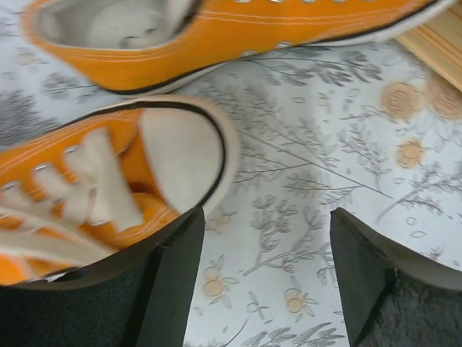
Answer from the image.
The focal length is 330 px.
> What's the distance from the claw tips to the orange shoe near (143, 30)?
Measured from the fingertips, the orange shoe near (143, 30) is 11.9 centimeters away.
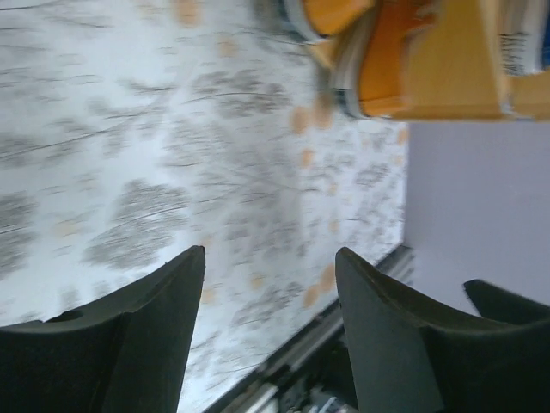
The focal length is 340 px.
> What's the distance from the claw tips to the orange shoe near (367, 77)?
Measured from the fingertips, the orange shoe near (367, 77) is 22.3 centimeters away.
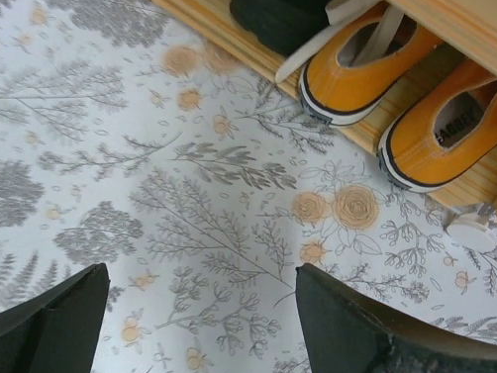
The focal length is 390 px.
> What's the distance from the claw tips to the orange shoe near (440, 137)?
Measured from the fingertips, the orange shoe near (440, 137) is 22.2 centimeters away.
